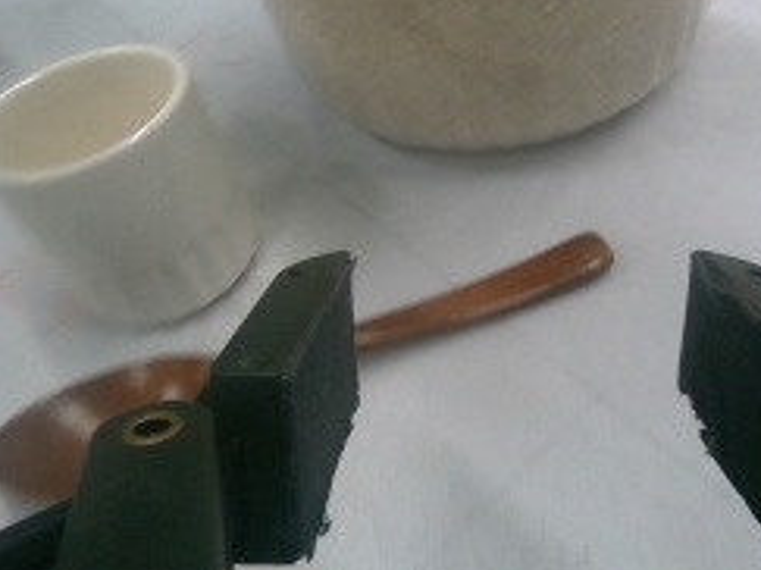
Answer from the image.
I'm about to grab the small white cup. How wide is it? Tell me briefly.
Answer:
roughly 56 mm
What does the small white cup measure lengthwise? Tell me briefly.
Answer:
85 mm.
Using depth, how far is the small white cup at pixel (98, 158) from the spoon handle at pixel (574, 261)? Tell me briefly.
Answer:
About 138 mm, straight-line.
Can you tell me whether the spoon handle or the small white cup is closer to the camera? Tell me briefly.
Answer:
Closer: the small white cup
